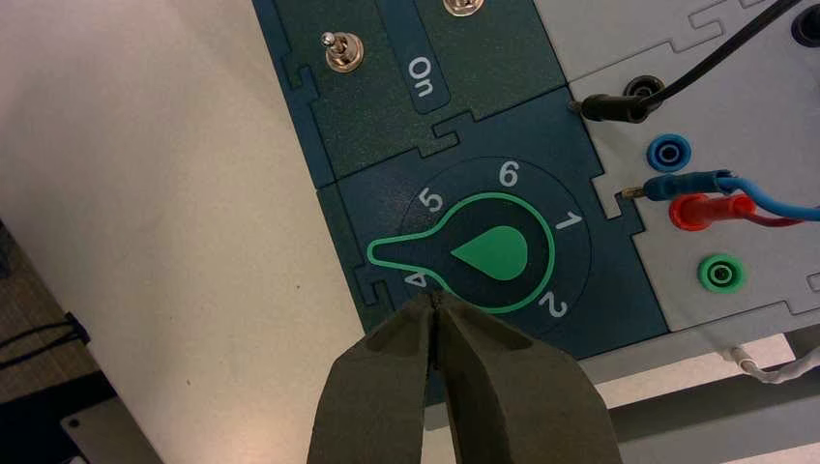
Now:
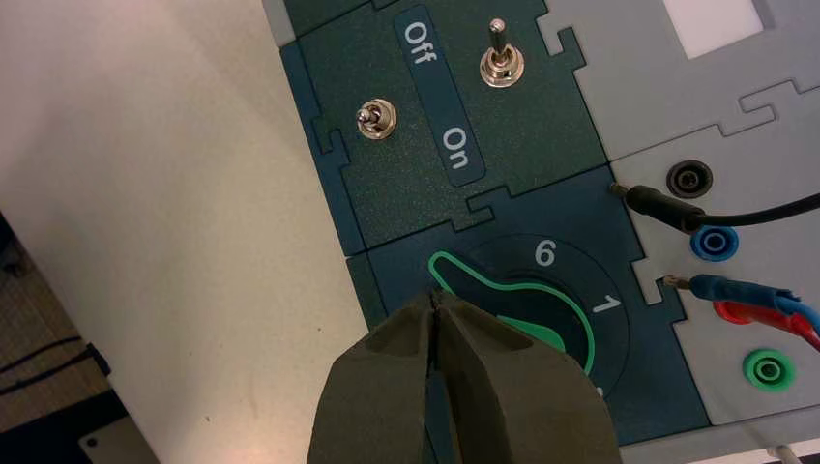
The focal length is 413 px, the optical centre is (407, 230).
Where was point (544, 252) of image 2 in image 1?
[508, 173]
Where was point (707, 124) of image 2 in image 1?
[660, 41]
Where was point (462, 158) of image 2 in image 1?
[427, 85]
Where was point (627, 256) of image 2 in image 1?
[587, 173]
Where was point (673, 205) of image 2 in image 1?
[619, 101]
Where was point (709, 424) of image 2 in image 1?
[667, 331]
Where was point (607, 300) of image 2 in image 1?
[569, 216]
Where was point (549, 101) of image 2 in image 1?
[509, 27]
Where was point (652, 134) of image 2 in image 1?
[607, 54]
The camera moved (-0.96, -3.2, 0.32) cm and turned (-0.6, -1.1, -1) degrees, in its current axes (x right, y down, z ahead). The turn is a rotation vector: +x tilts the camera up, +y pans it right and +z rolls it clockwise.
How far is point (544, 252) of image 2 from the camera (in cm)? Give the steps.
Same point in image 1: (508, 173)
Lens distortion: small
With the camera's turn undone = (508, 173) rotated by (0.6, 1.1, 1) degrees = (518, 170)
Shift in y = 170 - 252 = -82 px
Pixels from centre = 170 - 230 = -60 px
Depth = (focal length * move down - pixels from centre * move ahead) / shift = (413 * (-3.2) - (-60) * 0.32) / (-82) = (-1321.6 - (-19.2)) / (-82) = -1302.4 / (-82) = 15.9 cm
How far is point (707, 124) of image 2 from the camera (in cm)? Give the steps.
Same point in image 1: (660, 41)
Lens distortion: small
With the camera's turn undone = (660, 41) rotated by (0.6, 1.1, 1) degrees = (676, 38)
Shift in y = 38 - 124 = -86 px
Pixels from centre = 38 - 230 = -192 px
Depth = (focal length * move down - pixels from centre * move ahead) / shift = (413 * (-3.2) - (-192) * 0.32) / (-86) = (-1321.6 - (-61.44)) / (-86) = -1260.16 / (-86) = 14.7 cm
